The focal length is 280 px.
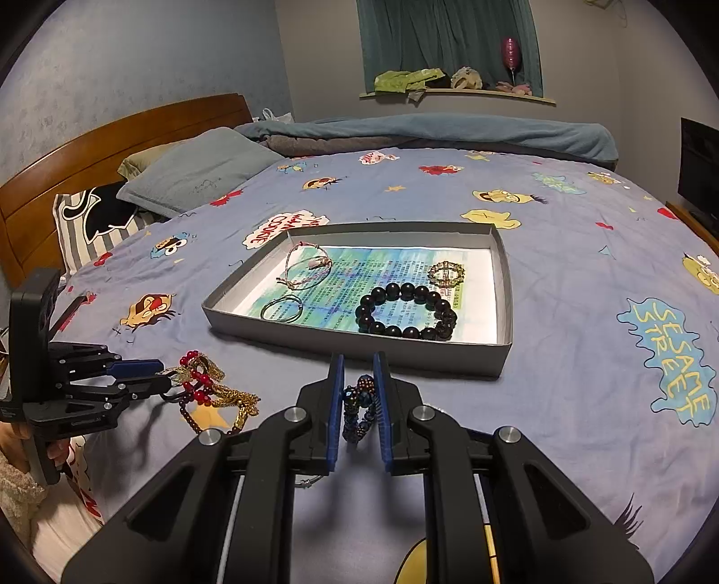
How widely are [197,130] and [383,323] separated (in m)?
1.611

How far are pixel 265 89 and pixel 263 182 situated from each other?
1.564 meters

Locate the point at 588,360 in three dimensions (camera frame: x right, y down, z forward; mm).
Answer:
(184, 52, 157)

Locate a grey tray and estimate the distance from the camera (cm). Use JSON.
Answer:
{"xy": [361, 343], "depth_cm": 19.6}

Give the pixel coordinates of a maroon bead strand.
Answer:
[202, 396]

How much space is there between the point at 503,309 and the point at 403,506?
16.7cm

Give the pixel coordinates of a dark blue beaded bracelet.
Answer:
(361,407)

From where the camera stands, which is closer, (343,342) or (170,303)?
(343,342)

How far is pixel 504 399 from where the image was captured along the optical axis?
157mm

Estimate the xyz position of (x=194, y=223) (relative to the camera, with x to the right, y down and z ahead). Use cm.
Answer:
(-42.0, -18.4, 61.7)

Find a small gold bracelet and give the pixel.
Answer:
(445, 273)

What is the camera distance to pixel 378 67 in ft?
5.710

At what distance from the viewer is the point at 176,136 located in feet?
3.455

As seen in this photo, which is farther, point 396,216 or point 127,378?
point 396,216

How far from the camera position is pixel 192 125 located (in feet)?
3.712

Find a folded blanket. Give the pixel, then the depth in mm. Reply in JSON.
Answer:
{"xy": [428, 132], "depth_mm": 976}

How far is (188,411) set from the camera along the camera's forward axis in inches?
7.56

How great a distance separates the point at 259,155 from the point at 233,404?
120.9cm

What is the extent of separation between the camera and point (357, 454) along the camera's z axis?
14.9cm

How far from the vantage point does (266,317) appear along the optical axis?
0.933 ft

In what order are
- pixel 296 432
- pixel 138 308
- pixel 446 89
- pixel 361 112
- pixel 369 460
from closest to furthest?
pixel 296 432
pixel 369 460
pixel 138 308
pixel 446 89
pixel 361 112

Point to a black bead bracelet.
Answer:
(406, 311)

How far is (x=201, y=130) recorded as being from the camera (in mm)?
1193
